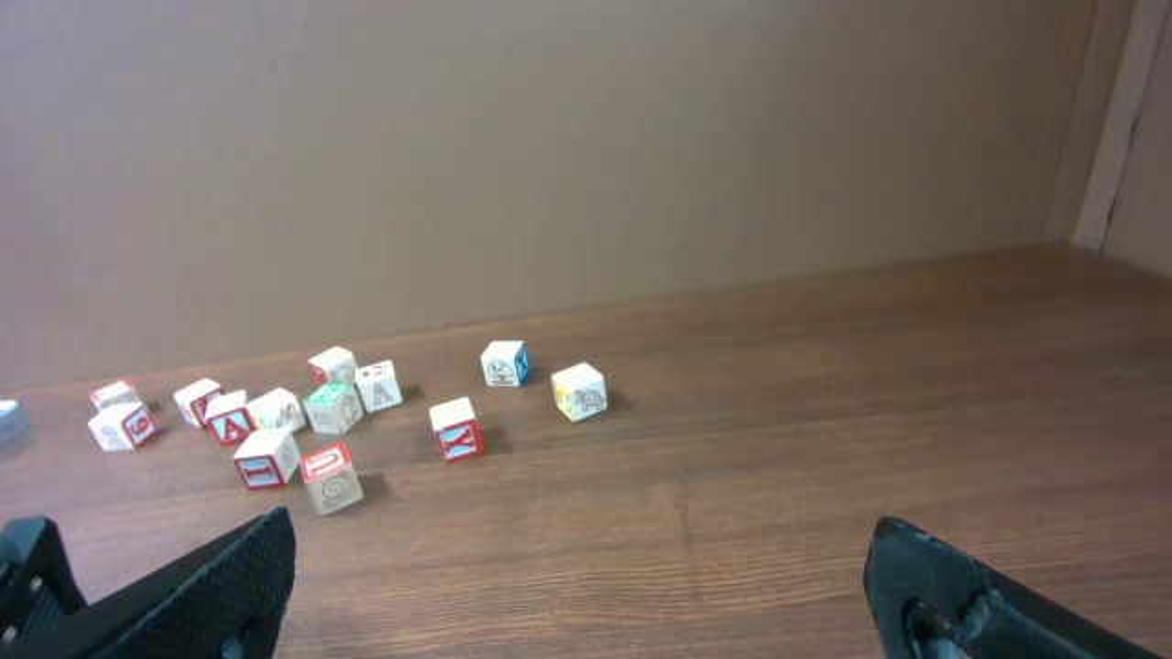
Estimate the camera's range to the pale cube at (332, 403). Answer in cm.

47.4 cm

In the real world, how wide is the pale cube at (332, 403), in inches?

1.6 in

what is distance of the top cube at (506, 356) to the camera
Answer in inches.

19.9 in

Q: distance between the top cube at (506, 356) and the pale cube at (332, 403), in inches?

5.7 in

